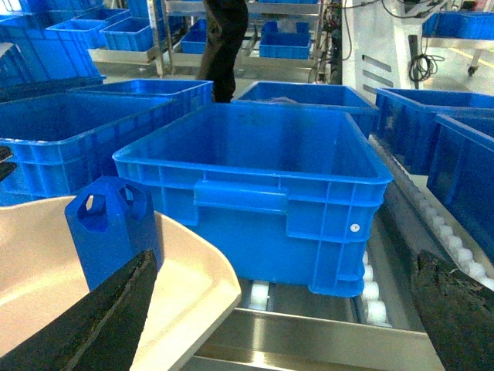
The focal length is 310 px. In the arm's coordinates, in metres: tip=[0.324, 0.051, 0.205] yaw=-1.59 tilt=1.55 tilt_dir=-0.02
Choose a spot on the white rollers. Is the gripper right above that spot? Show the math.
White rollers: pixel (371, 297)
Spot straight below the gripper: below the image
Error right in the image ≈ 0.147 m
Error up in the image ≈ 0.199 m
Image right, in the arm's axes = (cos(yaw), sin(yaw)) = (cos(-1.59), sin(-1.59)) = (-0.019, -1.000)
Image up, in the arm's axes = (-sin(yaw), cos(yaw)) = (1.000, -0.019)
Move = error right · image right + error up · image up = 0.147 · (-0.019, -1.000) + 0.199 · (1.000, -0.019) = (0.196, -0.151) m
Target = tip + move = (0.324, 0.051) + (0.196, -0.151) = (0.520, -0.100) m
Distance to move = √(0.196² + (-0.151)²) = 0.247 m
Lined up (within 0.02 m)? 0.247 ≥ 0.02, so no
